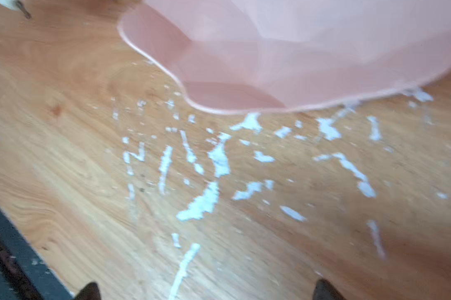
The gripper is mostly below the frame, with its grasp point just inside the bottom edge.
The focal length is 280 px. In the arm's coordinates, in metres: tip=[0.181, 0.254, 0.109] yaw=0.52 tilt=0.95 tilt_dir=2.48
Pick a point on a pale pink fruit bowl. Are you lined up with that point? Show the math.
Pale pink fruit bowl: pixel (312, 3)
Where the gripper would land if lowered straight down: (274, 276)
Offset right in the image ≈ 0.048 m
Offset up in the image ≈ 0.182 m
Image right, in the arm's axes = (cos(yaw), sin(yaw)) = (cos(0.52), sin(0.52)) = (0.868, 0.497)
Image up, in the arm's axes = (-sin(yaw), cos(yaw)) = (-0.497, 0.868)
Move = offset right * image right + offset up * image up = 0.048 * (0.868, 0.497) + 0.182 * (-0.497, 0.868) = (-0.049, 0.182) m
Target = tip + move = (0.181, 0.254) + (-0.049, 0.182) = (0.132, 0.436) m
Distance to move = sqrt((-0.049)^2 + 0.182^2) = 0.188 m
Lined up (within 0.02 m)? 0.188 >= 0.02, so no
